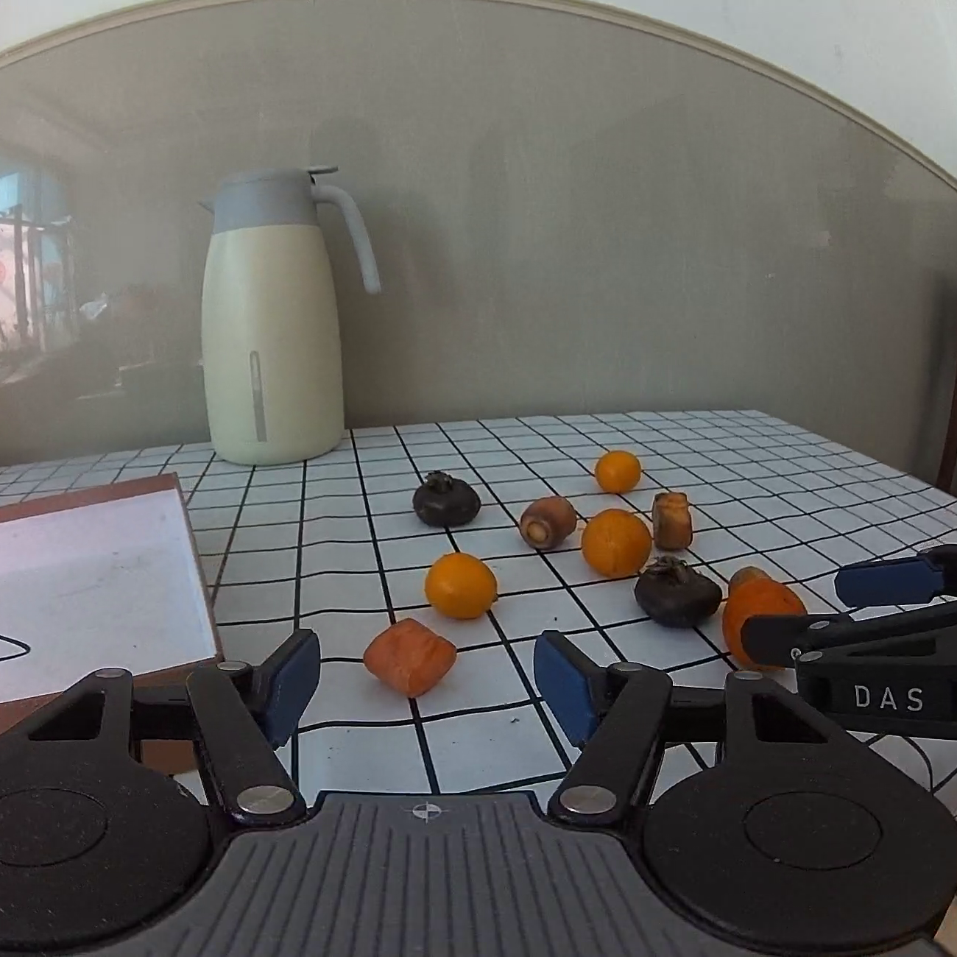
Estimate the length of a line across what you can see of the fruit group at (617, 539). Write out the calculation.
Actual size ≈ 3.7 cm
Edge pixels: (600, 574), (631, 513)
Size in the image = √((631 − 600)² + (574 − 513)²) = 68 px
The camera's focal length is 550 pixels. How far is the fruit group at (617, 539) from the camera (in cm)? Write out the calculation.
Distance from the camera = focal length × actual size / size in the image = 550 × 3.7 / 68 = 29.9 cm
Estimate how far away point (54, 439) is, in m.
0.556
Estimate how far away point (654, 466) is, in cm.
46.7
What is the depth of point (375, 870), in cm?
4.9
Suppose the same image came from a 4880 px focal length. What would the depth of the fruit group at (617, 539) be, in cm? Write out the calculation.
Distance from the camera = focal length × actual size / size in the image = 4880 × 3.7 / 68 = 265.5 cm
